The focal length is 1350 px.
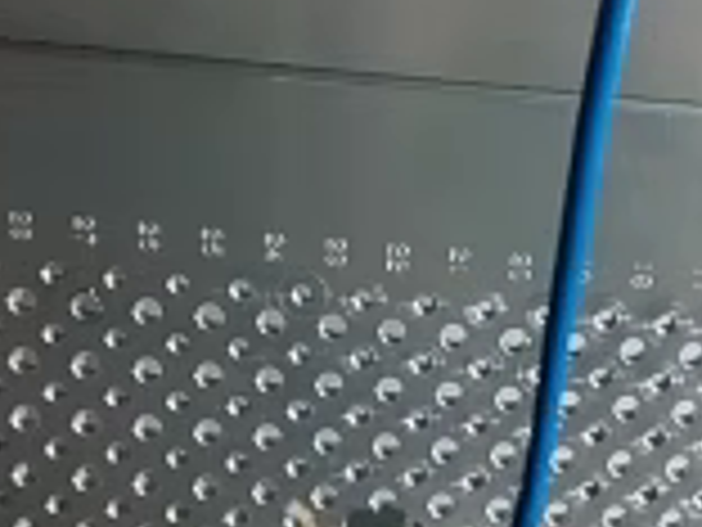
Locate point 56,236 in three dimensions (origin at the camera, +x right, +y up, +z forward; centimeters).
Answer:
(-9.3, 0.8, 45.4)

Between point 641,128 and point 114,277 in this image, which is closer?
point 641,128

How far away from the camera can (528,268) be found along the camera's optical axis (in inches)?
17.24

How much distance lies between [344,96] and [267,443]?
0.390 feet

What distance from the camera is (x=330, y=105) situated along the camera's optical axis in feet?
1.426

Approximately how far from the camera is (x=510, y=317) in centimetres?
44.2

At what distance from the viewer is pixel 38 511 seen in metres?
0.475

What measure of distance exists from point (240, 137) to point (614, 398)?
147 millimetres

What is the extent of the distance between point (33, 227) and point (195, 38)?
81 mm

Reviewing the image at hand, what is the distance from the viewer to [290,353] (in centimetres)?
45.3

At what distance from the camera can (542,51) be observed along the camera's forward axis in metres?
0.423

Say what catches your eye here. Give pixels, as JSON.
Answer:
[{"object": "blue cable", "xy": [582, 209]}]

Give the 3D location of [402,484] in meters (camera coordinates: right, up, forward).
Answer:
(0.017, -0.075, 0.458)

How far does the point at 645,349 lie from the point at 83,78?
0.197m

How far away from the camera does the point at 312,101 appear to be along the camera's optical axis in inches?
17.14

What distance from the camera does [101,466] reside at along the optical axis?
1.539 ft
